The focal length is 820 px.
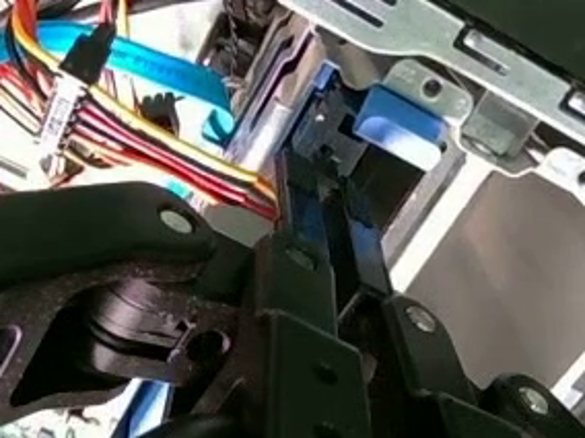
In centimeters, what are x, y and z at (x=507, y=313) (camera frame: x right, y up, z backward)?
(6.5, -2.9, -25.1)

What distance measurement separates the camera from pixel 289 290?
111 millimetres

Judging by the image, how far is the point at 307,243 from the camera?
127 mm

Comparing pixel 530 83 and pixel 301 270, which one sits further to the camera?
pixel 530 83

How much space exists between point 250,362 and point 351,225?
5.5cm

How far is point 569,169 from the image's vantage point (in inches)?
6.38

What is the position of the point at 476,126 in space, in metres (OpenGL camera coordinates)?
(0.037, 0.018, -0.167)

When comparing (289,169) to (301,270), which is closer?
(301,270)

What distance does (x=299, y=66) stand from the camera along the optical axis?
0.612 ft

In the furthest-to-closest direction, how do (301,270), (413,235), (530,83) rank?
(413,235)
(530,83)
(301,270)

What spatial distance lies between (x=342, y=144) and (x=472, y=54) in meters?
0.033

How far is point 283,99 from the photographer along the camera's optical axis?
0.176 meters

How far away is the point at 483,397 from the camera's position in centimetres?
12.2

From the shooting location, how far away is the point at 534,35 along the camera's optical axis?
13.7 cm

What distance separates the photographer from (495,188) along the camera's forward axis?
30.1 cm

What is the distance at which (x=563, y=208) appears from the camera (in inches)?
9.59

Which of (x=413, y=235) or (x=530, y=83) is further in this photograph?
(x=413, y=235)

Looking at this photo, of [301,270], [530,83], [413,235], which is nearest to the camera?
[301,270]

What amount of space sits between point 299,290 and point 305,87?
0.065 meters

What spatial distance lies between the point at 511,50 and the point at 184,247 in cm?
7.0

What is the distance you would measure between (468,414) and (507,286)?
164mm

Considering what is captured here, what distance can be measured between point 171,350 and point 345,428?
1.43 inches

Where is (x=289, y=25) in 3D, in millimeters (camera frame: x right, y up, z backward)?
(-1, 54, -230)
